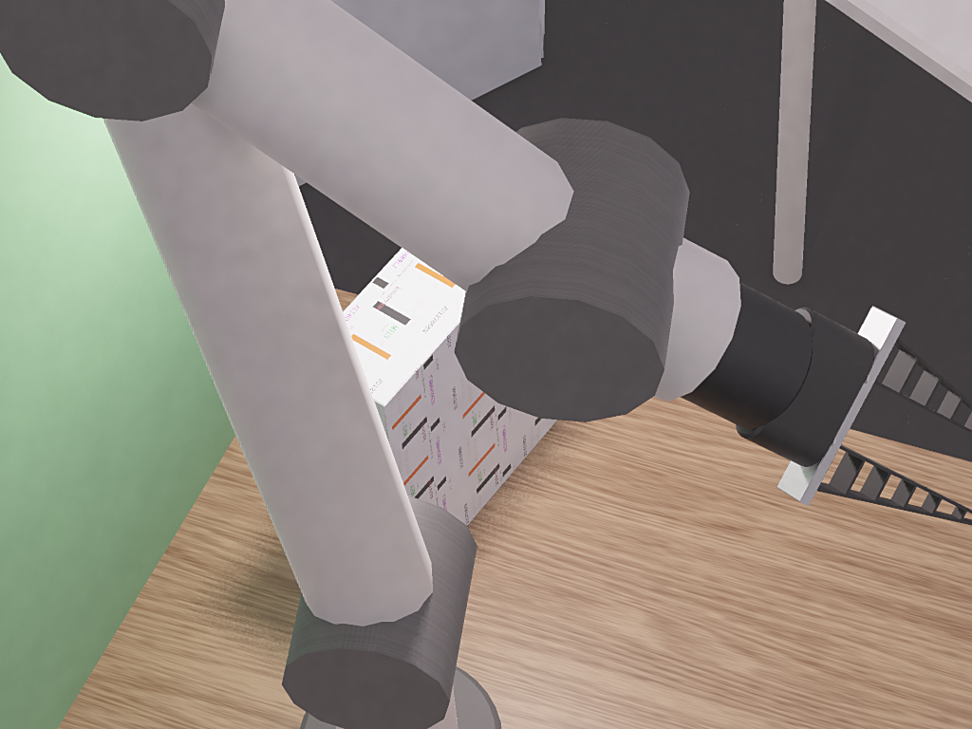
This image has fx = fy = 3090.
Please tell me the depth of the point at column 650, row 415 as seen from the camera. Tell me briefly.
About 2.03 m.
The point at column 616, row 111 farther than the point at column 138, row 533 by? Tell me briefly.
Estimated 1.18 m.
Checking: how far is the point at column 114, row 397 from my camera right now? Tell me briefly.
1.83 m.
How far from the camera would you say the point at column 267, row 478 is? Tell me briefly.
Depth: 1.59 m.
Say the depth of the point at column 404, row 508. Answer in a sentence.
Its depth is about 1.65 m.
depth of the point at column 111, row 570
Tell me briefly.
Somewhere near 1.92 m.
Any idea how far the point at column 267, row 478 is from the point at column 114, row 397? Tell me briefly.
Just about 0.27 m.
